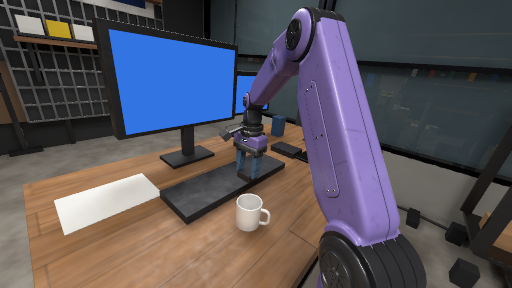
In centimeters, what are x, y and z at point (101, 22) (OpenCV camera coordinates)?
(-52.3, -41.1, 65.3)

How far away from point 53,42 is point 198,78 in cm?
250.7

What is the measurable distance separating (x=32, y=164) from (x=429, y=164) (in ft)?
14.435

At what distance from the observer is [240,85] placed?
1302mm

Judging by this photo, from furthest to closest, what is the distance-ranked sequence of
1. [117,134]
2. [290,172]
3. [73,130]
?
[73,130] → [290,172] → [117,134]

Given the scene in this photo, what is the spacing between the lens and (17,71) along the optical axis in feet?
7.372

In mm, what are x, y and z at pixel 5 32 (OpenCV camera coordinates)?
(-2734, -1217, 2106)

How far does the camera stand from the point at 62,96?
101.99 inches

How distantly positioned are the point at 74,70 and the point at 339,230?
11.850 ft

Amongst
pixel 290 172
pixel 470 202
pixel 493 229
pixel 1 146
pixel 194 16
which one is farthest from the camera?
pixel 194 16

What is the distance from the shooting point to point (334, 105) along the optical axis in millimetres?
211

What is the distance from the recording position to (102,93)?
290.2 cm

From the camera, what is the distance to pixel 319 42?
0.754ft

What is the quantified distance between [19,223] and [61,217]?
1533 millimetres

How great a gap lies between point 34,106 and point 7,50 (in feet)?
2.083

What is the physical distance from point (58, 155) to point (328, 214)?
3497mm

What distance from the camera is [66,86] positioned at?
2.562 metres

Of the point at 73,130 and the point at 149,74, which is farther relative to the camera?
the point at 73,130

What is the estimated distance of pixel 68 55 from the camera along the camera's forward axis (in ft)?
8.162

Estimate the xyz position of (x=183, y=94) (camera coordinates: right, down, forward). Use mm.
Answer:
(-357, -244, 950)

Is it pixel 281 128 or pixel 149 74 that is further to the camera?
pixel 281 128

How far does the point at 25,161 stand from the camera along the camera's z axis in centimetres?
231.0

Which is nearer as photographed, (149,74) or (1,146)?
(149,74)
